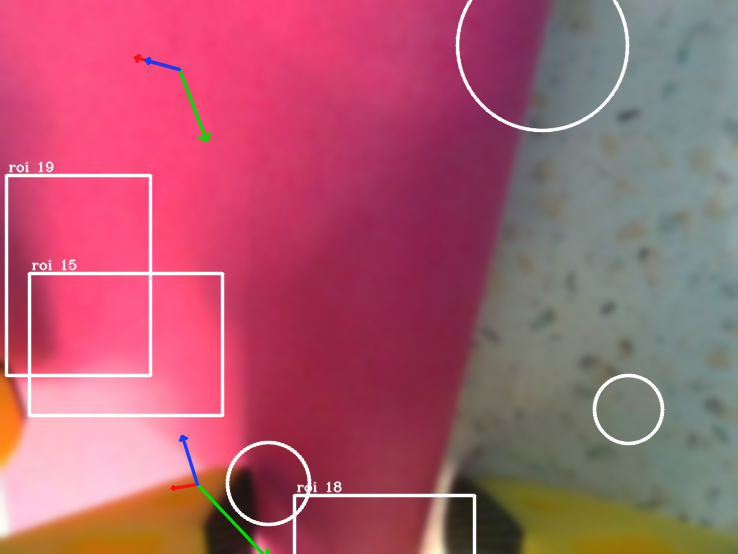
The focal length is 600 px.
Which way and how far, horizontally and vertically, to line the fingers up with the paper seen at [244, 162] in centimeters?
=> Shift 1.6 cm left and 5.0 cm up.
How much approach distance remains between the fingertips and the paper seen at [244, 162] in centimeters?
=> It's 1.0 cm.
